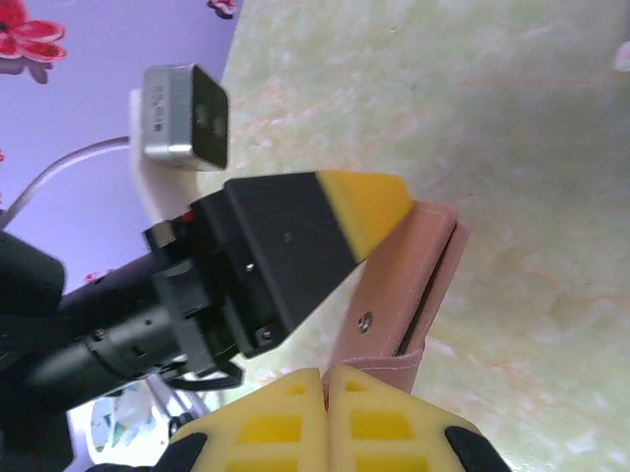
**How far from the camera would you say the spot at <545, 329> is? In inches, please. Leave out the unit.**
8.2

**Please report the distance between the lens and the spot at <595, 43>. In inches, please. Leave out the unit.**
8.3

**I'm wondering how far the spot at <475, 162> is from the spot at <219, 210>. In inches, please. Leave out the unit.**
6.9

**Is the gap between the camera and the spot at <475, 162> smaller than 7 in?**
no

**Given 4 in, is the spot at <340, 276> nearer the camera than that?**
no

